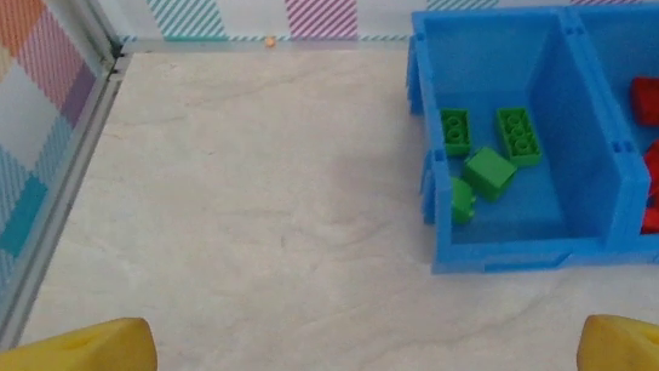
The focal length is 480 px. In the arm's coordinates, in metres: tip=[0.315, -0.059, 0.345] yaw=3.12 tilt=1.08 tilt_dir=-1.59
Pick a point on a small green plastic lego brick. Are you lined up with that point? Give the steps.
Small green plastic lego brick: at (487, 170)
Going straight down, the gripper lands: below the picture
Error right in the picture ~ 0.120 m
Error up in the picture ~ 0.235 m
Picture right, in the arm's axes = (cos(yaw), sin(yaw)) = (cos(3.12), sin(3.12)) = (-1.000, 0.022)
Picture up, in the arm's axes = (-sin(yaw), cos(yaw)) = (-0.022, -1.000)
Move = error right * picture right + error up * picture up = 0.120 * (-1.000, 0.022) + 0.235 * (-0.022, -1.000) = (-0.125, -0.232) m
Target = tip + move = (0.315, -0.059) + (-0.125, -0.232) = (0.190, -0.291) m
Distance to move = sqrt((-0.125)**2 + (-0.232)**2) = 0.264 m
Lined up (within 0.02 m)? 0.264 >= 0.02, so no
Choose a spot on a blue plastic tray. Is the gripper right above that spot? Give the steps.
Blue plastic tray: at (560, 63)
Going straight down, the gripper lands: below the picture
Error right in the picture ~ 0.192 m
Error up in the picture ~ 0.320 m
Picture right, in the arm's axes = (cos(yaw), sin(yaw)) = (cos(3.12), sin(3.12)) = (-1.000, 0.022)
Picture up, in the arm's axes = (-sin(yaw), cos(yaw)) = (-0.022, -1.000)
Move = error right * picture right + error up * picture up = 0.192 * (-1.000, 0.022) + 0.320 * (-0.022, -1.000) = (-0.199, -0.316) m
Target = tip + move = (0.315, -0.059) + (-0.199, -0.316) = (0.116, -0.375) m
Distance to move = sqrt((-0.199)**2 + (-0.316)**2) = 0.373 m
Lined up (within 0.02 m)? 0.373 >= 0.02, so no
